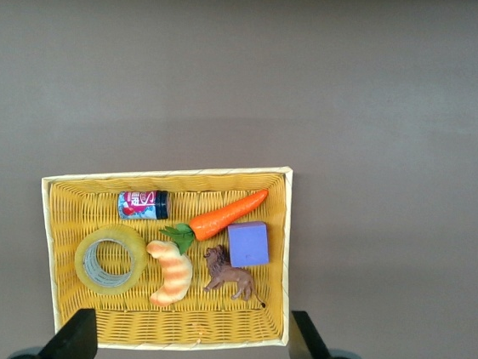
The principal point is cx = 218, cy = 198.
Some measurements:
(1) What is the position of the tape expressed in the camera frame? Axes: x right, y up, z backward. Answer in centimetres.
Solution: (-20.3, -13.3, -54.5)
